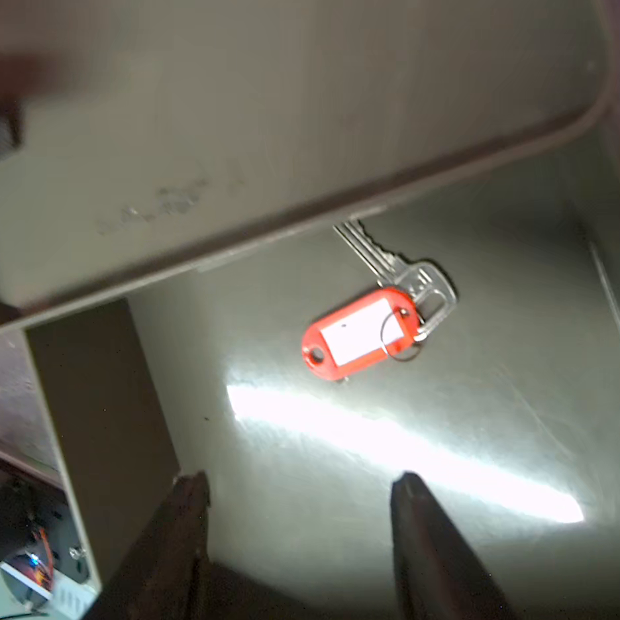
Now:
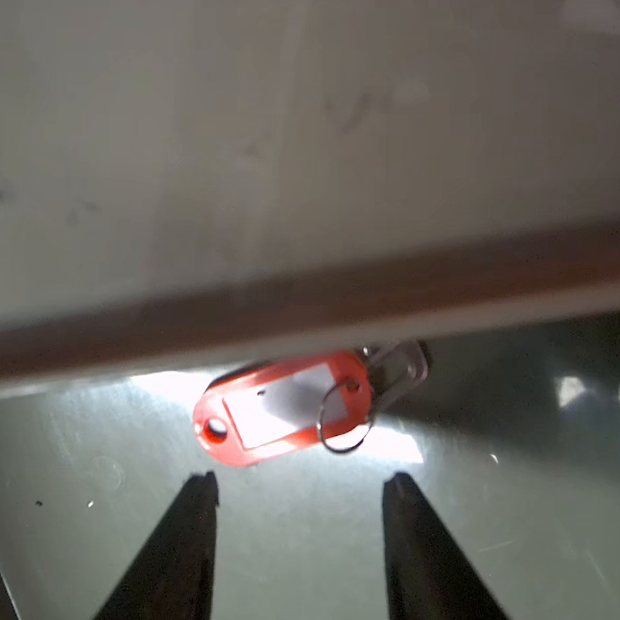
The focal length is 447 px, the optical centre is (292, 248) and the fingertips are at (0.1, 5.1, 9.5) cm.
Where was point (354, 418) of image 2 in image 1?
[408, 336]
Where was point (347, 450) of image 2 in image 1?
[407, 359]
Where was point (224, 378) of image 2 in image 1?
[320, 317]
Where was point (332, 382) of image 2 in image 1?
[389, 311]
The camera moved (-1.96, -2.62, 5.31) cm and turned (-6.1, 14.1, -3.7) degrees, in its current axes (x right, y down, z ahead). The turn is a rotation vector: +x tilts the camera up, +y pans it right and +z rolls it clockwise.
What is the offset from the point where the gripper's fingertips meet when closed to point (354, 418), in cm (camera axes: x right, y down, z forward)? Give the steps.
Match in image 1: (408, 336)
Lens distortion: small
With the camera's turn undone = (408, 336) rotated by (6.1, -14.1, 3.7) degrees = (290, 289)
Disparity in y = 289 - 418 = -129 px
Pixels from centre = 289 - 248 = 41 px
Depth = (focal length * move down - pixels from centre * move ahead) / disparity = (447 * (-2.62) - 41 * 5.31) / (-129) = (-1171.14 - 217.71) / (-129) = -1388.85 / (-129) = 10.8 cm
Right of the camera ~ 1.5 cm
Down from the camera ~ 3.8 cm
Offset = (right, down, depth) - fingertips = (1.5, 3.8, 10.8) - (0.1, 5.1, 9.5) = (1.4, -1.3, 1.3) cm
Between the fingers? no
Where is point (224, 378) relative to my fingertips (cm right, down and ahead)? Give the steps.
Match in image 1: (320, 317)
Lens distortion: small
With the camera's turn undone = (320, 317) rotated by (6.1, -14.1, 3.7) degrees = (206, 267)
Disparity in y = 267 - 378 = -111 px
Pixels from centre = 267 - 248 = 19 px
Depth = (focal length * move down - pixels from centre * move ahead) / disparity = (447 * (-2.62) - 19 * 5.31) / (-111) = (-1171.14 - 100.89) / (-111) = -1272.03 / (-111) = 11.5 cm
Right of the camera ~ -1.7 cm
Down from the camera ~ 3.1 cm
Offset = (right, down, depth) - fingertips = (-1.7, 3.1, 11.5) - (0.1, 5.1, 9.5) = (-1.8, -2.0, 2.0) cm
Between the fingers? no
